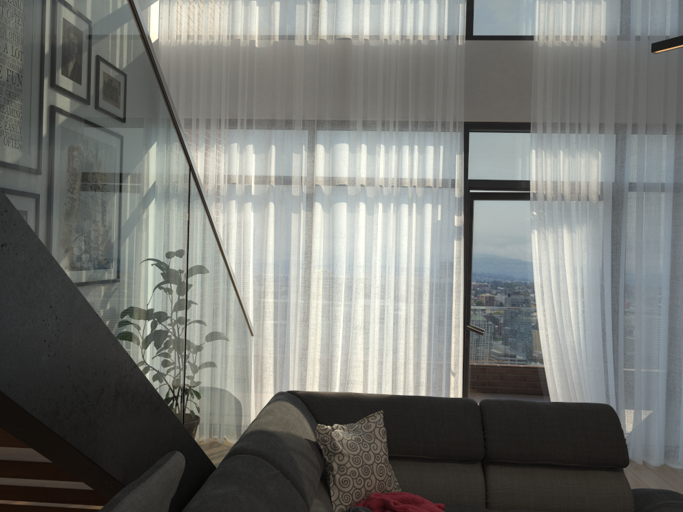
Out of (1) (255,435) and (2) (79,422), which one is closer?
(2) (79,422)

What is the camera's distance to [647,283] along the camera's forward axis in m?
4.38

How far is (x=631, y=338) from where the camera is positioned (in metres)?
4.42

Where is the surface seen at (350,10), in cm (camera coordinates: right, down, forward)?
(7, -187, 465)

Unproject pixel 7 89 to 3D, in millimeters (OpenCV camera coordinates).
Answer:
(-584, -292, 1067)

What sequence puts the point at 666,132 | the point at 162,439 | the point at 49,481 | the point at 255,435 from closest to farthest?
the point at 162,439 → the point at 49,481 → the point at 255,435 → the point at 666,132

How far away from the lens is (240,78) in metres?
4.53

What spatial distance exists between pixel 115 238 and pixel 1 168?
1.52 ft

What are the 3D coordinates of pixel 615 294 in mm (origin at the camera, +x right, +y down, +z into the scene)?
(1966, 279, 4383)

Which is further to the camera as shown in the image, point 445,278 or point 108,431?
point 445,278

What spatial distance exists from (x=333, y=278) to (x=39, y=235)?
11.4 feet

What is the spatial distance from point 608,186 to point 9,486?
3987 millimetres

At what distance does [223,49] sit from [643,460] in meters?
4.31

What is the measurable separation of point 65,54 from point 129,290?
609mm

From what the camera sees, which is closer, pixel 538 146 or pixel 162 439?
pixel 162 439

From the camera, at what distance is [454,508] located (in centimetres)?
258

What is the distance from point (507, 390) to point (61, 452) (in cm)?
411

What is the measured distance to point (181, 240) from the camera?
1993mm

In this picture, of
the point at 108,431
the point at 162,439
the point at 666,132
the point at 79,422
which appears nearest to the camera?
the point at 79,422

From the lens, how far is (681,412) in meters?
4.30

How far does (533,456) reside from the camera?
2781 millimetres

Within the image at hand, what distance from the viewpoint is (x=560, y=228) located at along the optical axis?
4329mm

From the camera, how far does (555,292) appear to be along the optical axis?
14.2 ft
